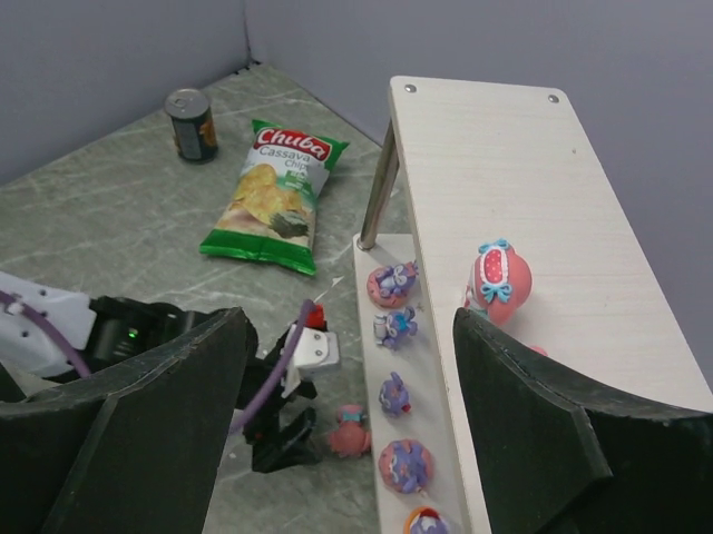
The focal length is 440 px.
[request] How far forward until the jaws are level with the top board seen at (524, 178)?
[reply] Roughly 236 mm
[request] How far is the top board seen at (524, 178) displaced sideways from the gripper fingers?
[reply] Right: 149 mm
